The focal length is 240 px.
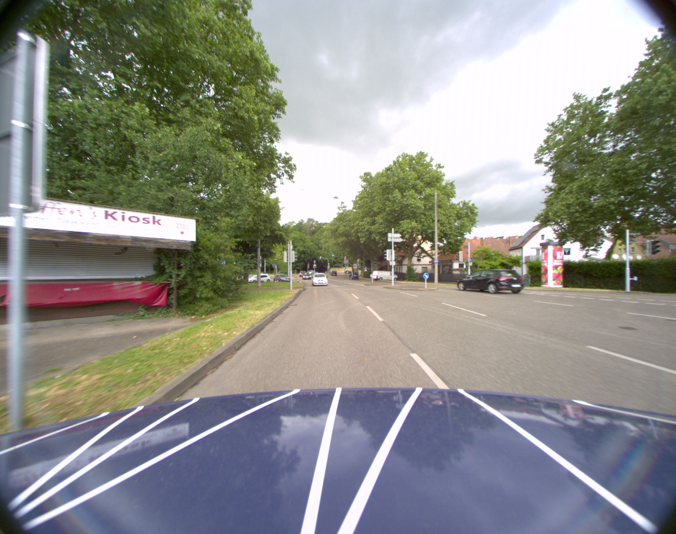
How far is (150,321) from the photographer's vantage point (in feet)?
22.8

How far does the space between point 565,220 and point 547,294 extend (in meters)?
8.46

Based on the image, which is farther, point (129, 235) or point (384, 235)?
point (384, 235)

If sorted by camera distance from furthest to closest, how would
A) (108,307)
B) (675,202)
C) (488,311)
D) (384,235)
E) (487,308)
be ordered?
(384,235)
(675,202)
(487,308)
(488,311)
(108,307)

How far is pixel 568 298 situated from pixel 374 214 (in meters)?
28.5

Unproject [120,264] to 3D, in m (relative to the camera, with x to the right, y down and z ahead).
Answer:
(-6.19, -0.15, 6.72)

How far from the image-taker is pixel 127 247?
18.1 feet

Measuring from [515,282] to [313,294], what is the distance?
12.1 m

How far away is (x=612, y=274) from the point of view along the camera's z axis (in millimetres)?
25235

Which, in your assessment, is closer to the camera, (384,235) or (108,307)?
(108,307)

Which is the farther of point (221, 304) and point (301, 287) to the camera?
point (301, 287)

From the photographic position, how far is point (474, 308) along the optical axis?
9.15 meters

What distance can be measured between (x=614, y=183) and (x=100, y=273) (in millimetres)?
28348

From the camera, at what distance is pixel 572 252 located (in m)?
41.7

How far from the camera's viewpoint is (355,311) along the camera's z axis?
30.9 feet

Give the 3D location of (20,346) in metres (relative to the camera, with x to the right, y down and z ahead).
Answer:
(-6.68, 1.61, 4.97)

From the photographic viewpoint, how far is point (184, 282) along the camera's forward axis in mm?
7460

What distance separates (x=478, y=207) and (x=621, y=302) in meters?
26.2

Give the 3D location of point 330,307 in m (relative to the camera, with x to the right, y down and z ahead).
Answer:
(-0.41, 1.71, 10.74)

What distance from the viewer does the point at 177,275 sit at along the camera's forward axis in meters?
6.88

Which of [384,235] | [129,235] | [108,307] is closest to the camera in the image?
[129,235]

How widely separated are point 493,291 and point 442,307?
605 cm

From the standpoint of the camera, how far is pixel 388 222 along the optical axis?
34000mm
